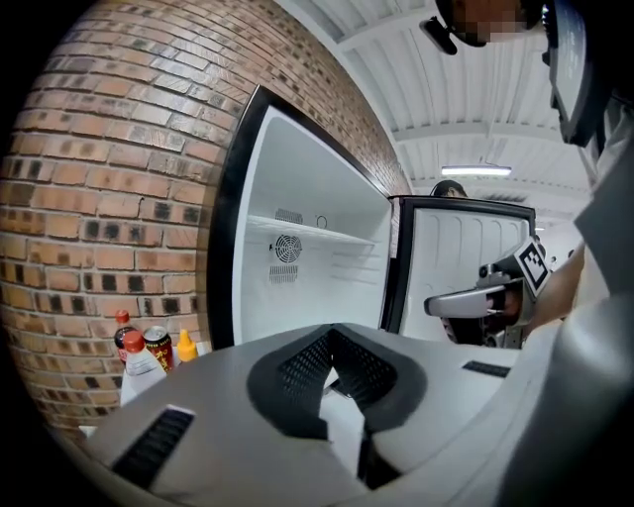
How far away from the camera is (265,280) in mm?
345

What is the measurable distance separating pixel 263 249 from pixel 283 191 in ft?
0.460

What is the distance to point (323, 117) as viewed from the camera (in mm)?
616

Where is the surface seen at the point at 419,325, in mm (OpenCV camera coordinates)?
(240, 200, 332)

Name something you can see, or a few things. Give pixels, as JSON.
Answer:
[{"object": "brick wall", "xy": [99, 198]}]

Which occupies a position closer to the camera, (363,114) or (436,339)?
(436,339)

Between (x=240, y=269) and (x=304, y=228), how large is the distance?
121mm

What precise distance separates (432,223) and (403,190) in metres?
2.072

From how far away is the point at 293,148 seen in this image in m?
0.178

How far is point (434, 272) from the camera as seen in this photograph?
1.079 ft

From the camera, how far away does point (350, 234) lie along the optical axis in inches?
18.30

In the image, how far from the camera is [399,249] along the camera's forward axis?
369 millimetres

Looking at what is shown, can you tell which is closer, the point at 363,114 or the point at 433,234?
the point at 433,234

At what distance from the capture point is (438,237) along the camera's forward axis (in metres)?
0.329

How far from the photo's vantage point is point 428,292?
33.2 cm

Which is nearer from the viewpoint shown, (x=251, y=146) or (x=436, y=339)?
(x=251, y=146)

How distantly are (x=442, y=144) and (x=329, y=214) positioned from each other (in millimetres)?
2462

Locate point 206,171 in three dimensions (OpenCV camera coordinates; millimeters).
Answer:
(-321, -207, 306)
